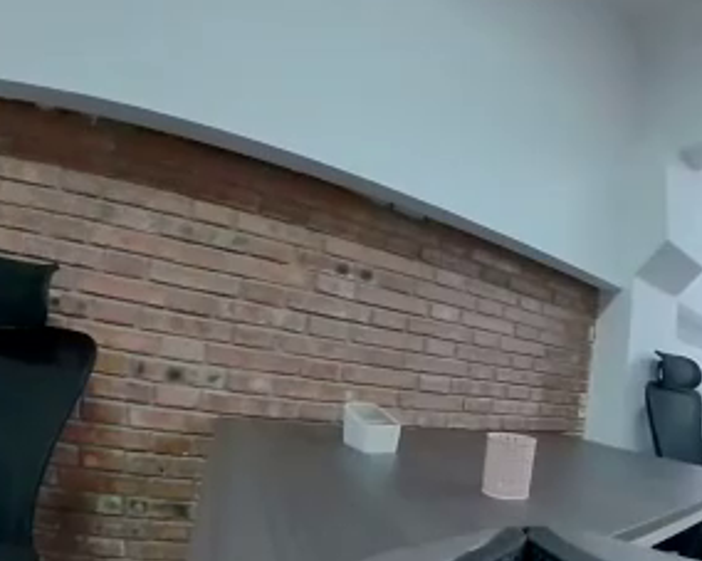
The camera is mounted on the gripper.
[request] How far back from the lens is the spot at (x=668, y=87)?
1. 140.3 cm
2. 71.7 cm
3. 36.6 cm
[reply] 1
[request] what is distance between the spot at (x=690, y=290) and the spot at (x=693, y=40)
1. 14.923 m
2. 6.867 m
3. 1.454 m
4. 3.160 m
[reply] 3
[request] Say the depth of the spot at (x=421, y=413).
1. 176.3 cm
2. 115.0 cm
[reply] 2
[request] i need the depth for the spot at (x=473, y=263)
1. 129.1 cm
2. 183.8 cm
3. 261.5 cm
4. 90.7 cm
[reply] 1
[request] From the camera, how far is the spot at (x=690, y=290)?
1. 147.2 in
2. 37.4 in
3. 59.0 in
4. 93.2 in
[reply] 3
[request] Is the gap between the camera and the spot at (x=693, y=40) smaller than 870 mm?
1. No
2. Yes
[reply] 1
